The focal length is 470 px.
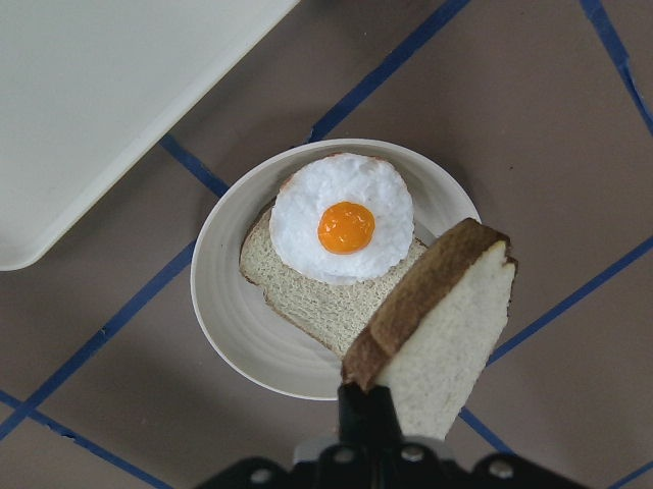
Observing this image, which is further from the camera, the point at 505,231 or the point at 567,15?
the point at 505,231

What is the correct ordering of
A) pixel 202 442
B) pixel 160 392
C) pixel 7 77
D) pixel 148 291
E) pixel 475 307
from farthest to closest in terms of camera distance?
1. pixel 202 442
2. pixel 160 392
3. pixel 148 291
4. pixel 7 77
5. pixel 475 307

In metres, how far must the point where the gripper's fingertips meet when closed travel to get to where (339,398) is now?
0.015

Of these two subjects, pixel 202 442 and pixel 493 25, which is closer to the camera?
pixel 493 25

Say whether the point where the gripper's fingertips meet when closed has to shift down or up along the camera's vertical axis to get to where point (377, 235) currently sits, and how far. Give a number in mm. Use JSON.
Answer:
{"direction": "up", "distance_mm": 63}

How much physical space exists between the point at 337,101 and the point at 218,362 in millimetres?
214

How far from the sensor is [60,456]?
390 mm

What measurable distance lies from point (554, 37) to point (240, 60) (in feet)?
0.628

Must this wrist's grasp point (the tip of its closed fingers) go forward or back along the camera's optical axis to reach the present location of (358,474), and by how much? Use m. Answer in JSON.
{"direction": "back", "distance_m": 0.054}

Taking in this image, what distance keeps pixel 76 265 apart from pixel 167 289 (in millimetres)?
62

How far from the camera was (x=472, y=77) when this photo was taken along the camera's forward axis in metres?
0.295

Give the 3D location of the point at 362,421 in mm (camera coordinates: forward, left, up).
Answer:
(132, -9, -49)

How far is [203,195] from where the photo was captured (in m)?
0.309

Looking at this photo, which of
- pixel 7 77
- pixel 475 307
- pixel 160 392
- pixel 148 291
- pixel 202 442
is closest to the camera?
pixel 475 307

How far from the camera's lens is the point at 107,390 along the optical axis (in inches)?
14.43

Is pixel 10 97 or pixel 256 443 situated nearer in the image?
pixel 10 97

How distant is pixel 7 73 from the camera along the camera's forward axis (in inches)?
10.42

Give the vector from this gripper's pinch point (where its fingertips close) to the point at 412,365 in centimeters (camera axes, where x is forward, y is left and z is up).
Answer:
(0.1, -1.7, 1.6)

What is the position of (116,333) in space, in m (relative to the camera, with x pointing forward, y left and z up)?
(0.346, 0.154, -0.065)

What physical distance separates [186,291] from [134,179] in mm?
87

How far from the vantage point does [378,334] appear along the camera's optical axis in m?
0.161

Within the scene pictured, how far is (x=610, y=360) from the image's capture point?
1.349 feet

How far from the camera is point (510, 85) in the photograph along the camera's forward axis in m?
0.300

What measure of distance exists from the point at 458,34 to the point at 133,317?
288mm

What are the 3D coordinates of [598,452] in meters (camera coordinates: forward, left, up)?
(0.463, -0.265, -0.205)

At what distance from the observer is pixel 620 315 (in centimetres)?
39.1

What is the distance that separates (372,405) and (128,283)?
243 mm
